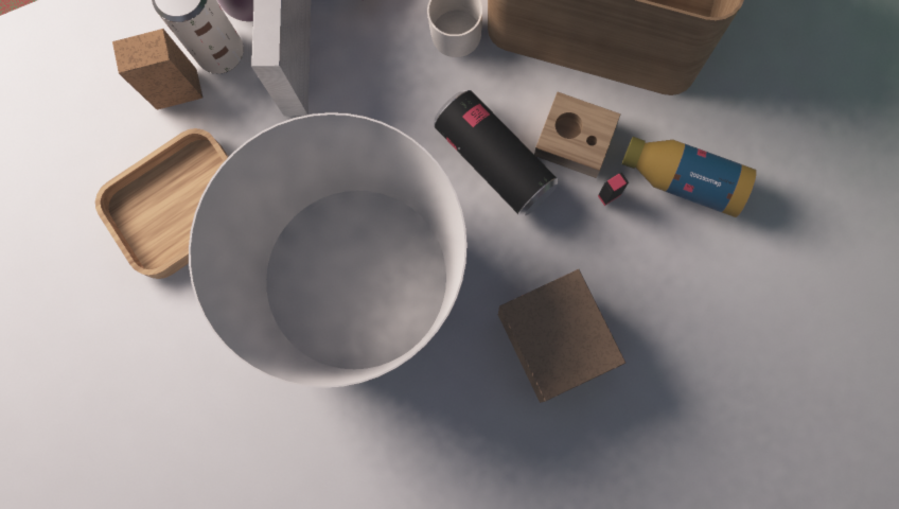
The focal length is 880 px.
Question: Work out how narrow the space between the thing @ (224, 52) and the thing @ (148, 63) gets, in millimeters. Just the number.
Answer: 4

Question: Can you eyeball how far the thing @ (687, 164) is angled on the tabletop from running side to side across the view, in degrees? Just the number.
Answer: 22

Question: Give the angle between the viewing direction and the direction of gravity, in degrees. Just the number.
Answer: 11

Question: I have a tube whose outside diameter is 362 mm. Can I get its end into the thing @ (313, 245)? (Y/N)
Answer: N

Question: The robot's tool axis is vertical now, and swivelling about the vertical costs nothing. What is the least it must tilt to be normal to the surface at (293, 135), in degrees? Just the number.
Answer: 83

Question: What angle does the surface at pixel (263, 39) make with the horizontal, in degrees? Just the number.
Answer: 0

